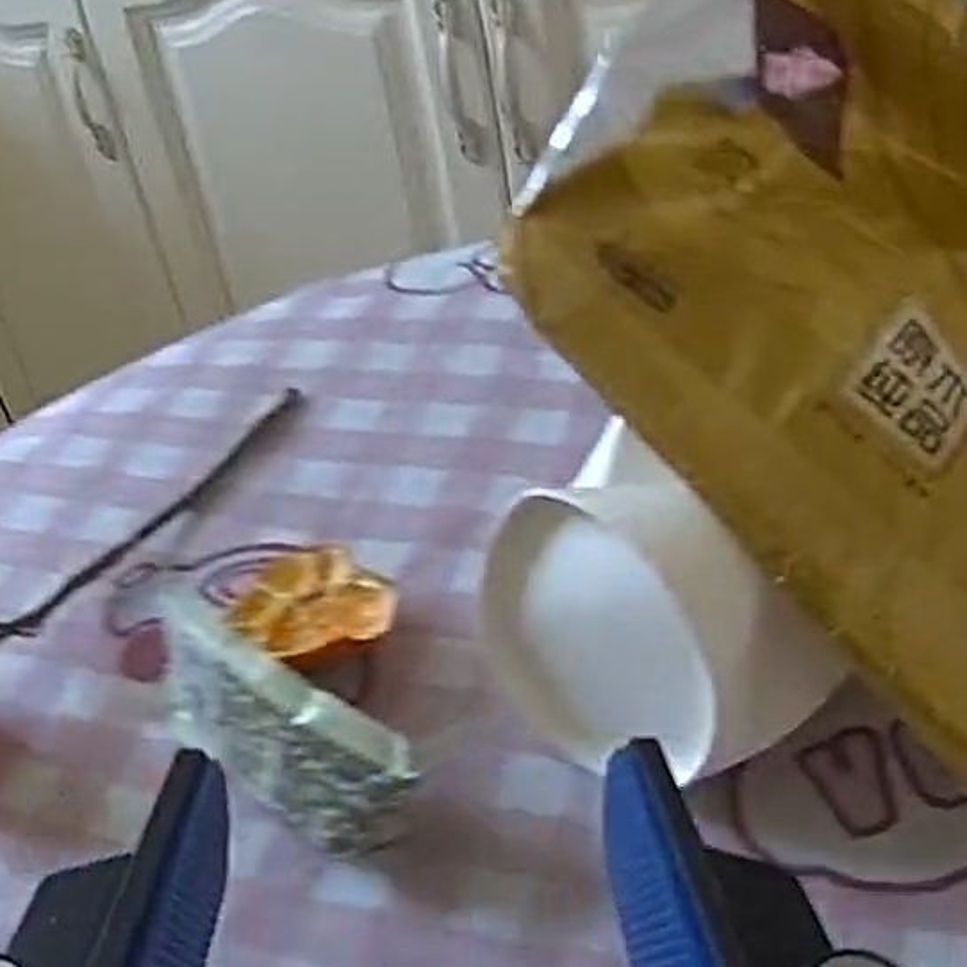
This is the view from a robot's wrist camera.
Suppose someone at the camera is told the tipped white paper cup is leftward of the crumpled printed wrapper. Were they told the truth?
1: yes 2: no

2: no

If a marble started at the thin twig and rolled straight toward the left edge of the photo, would it cross the photo's centre line?
1: no 2: yes

1: no

If the tipped white paper cup were moved to the other side of the thin twig, which way would it travel in the picture, right or left?
1: right 2: left

2: left

A curtain is raised over the photo from its bottom edge. Which of the crumpled printed wrapper or the thin twig gets covered first?
1: the thin twig 2: the crumpled printed wrapper

2: the crumpled printed wrapper

